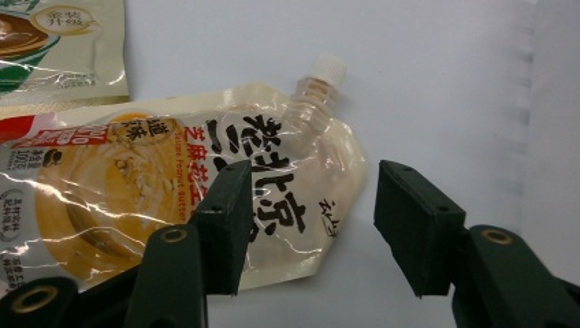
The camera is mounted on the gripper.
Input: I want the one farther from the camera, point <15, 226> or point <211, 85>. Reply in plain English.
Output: Farther: point <211, 85>
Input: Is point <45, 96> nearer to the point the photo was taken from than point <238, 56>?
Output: yes
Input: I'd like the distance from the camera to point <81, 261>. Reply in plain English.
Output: Roughly 0.101 m from the viewpoint.
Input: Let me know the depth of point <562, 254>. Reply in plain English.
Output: 0.106 m.
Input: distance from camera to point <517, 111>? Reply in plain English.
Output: The camera is 0.165 m from point <517, 111>.
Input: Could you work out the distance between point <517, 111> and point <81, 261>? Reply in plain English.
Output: Best guess: 0.218 m.
